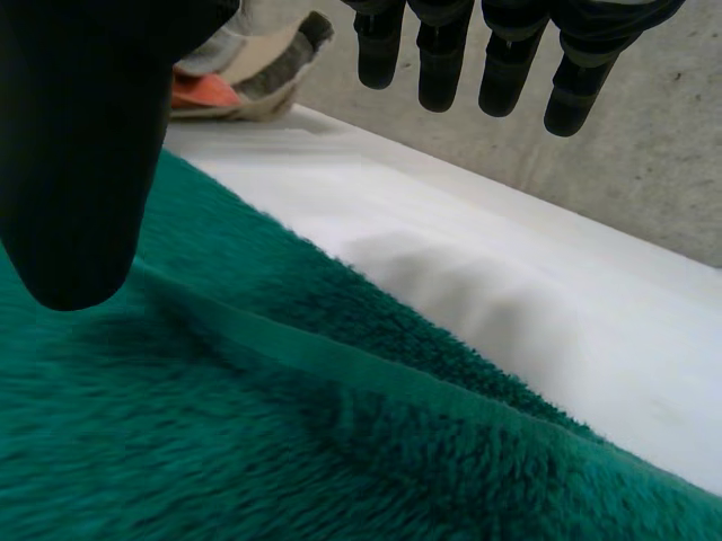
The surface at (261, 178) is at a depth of 13.8 inches.
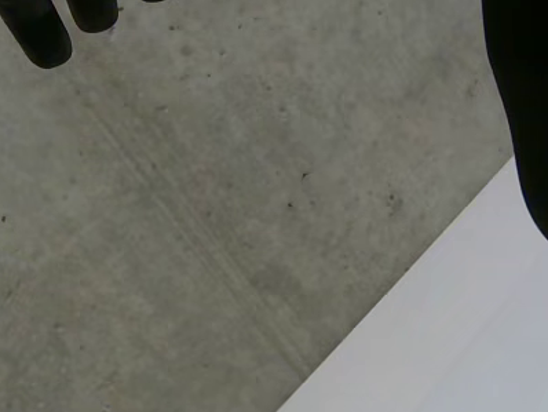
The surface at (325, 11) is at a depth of 25.4 inches.
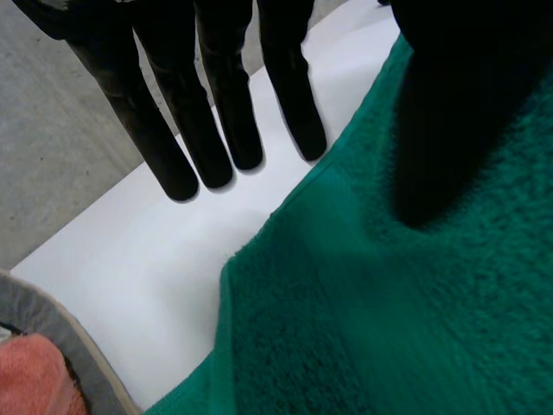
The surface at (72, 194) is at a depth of 19.2 inches.
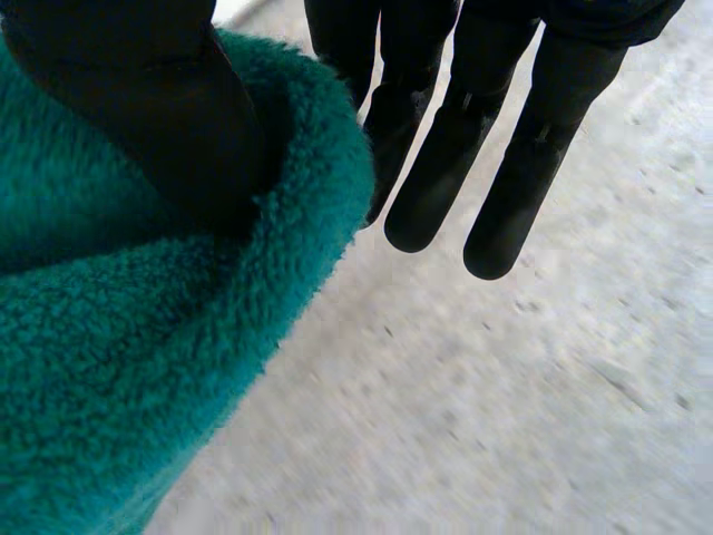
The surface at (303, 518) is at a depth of 20.1 inches.
